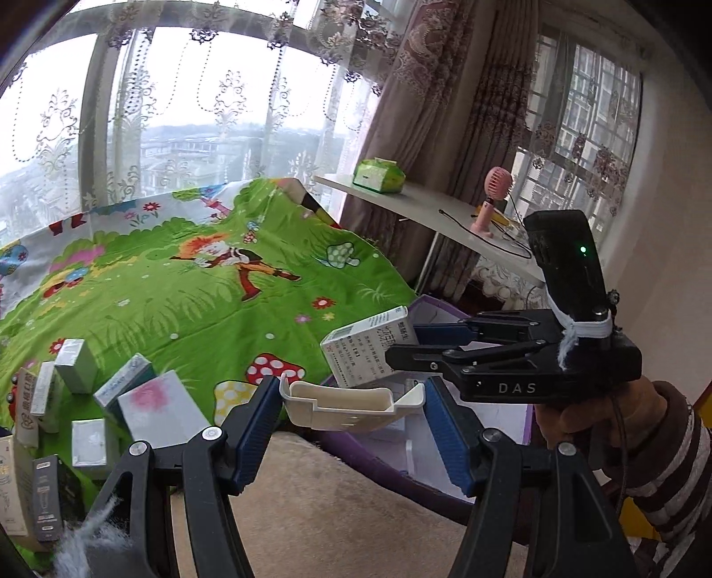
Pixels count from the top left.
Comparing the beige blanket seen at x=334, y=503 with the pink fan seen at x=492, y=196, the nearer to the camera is the beige blanket.
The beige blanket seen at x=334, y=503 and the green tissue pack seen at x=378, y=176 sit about 711 mm from each other.
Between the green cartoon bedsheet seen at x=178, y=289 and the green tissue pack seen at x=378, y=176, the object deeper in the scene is the green tissue pack.
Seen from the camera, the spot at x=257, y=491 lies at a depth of 147 mm.
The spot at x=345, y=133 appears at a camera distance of 866 mm.
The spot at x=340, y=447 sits 246 mm from the camera.
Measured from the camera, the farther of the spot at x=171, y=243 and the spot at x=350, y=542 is the spot at x=171, y=243.
